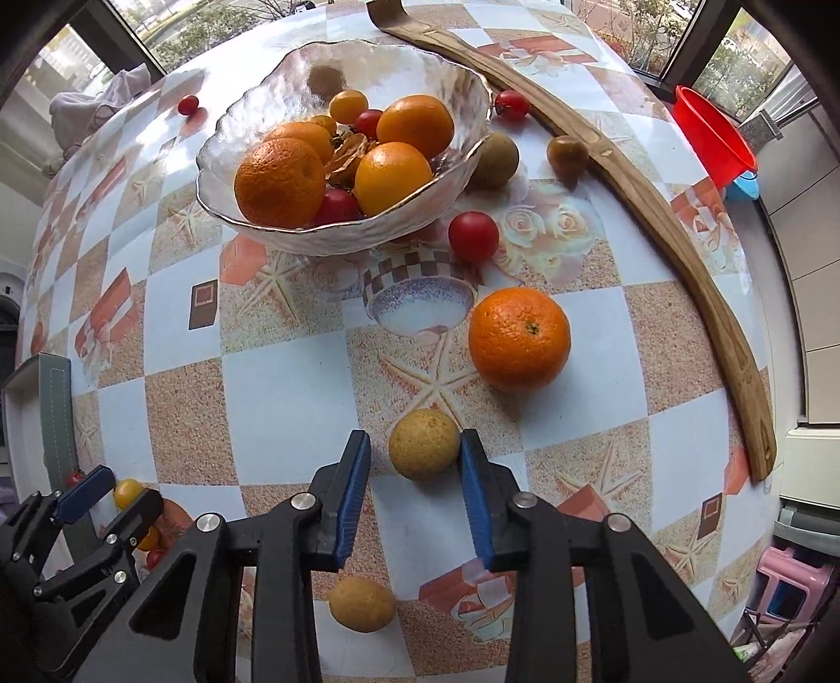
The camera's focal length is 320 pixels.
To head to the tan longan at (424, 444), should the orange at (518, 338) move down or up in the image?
down
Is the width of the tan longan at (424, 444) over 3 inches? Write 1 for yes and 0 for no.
0
